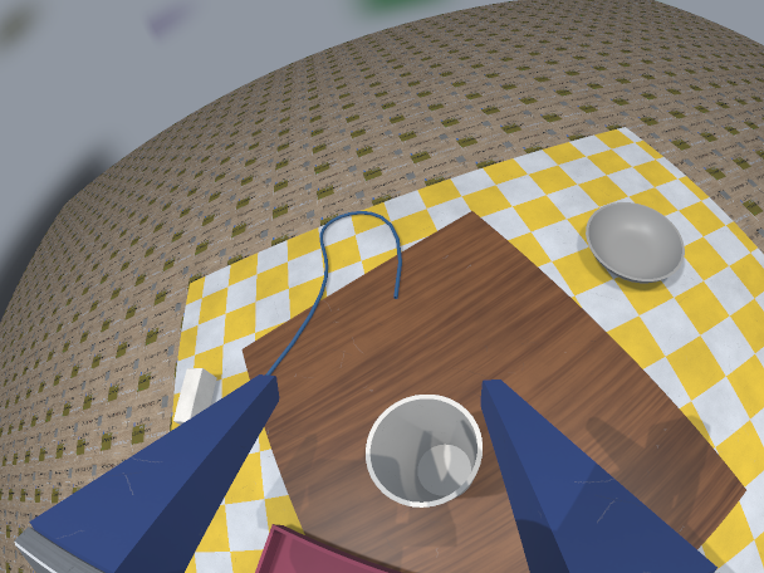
pre-approach gripper alignment for the cup: Right by 2.4cm / down by 12.8cm
the block side-to-side offset from the fingertips: Left by 22.1cm
Euclidean distance to the bowl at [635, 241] from fingertips: 36.2cm
the spot at [725, 403] lateral position vs fingertips: Right by 29.5cm
the spot at [616, 370] lateral offset from the fingertips: Right by 19.4cm
